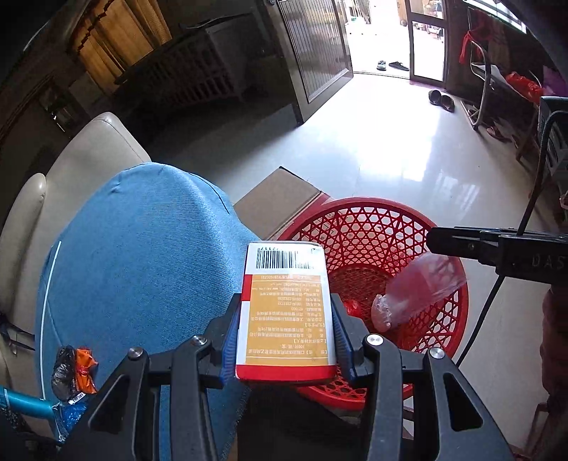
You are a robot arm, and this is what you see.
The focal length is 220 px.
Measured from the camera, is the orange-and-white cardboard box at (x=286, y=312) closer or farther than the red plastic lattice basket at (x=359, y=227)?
closer
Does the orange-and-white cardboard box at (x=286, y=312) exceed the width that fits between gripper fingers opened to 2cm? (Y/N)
Y
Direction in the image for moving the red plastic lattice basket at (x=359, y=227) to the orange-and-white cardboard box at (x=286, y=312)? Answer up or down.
down
